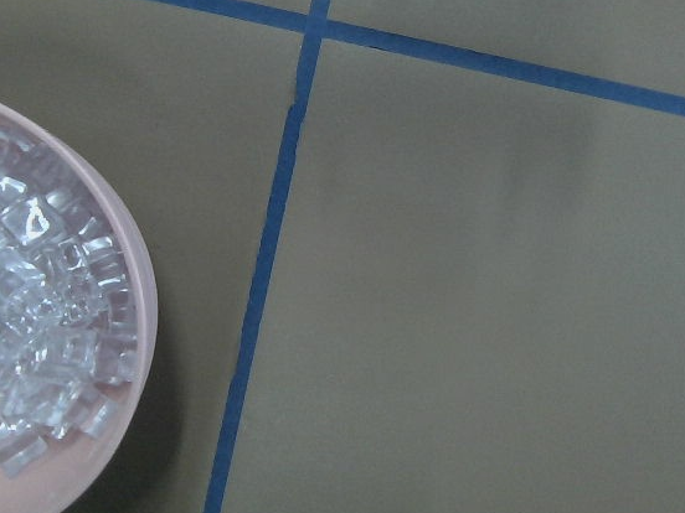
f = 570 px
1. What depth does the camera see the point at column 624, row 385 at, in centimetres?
The depth is 33.3 centimetres.
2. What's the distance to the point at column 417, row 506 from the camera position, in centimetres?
34.2 centimetres.
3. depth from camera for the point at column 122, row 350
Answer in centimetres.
The camera is 28.4 centimetres from the point at column 122, row 350.
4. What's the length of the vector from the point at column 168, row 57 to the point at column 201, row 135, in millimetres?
Estimated: 47 millimetres.
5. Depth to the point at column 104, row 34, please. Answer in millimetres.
Roughly 315 millimetres from the viewpoint.
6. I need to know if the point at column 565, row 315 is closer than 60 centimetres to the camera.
yep
